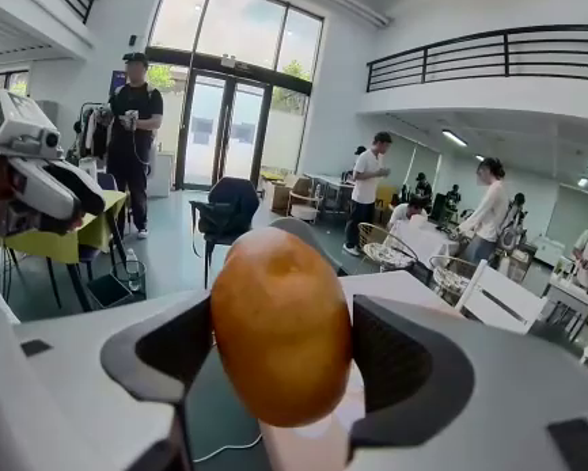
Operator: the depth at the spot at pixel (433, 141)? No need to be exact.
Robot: 18 feet
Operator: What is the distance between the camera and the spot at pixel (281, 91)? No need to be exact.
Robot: 12 feet
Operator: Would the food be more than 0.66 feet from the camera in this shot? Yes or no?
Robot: no
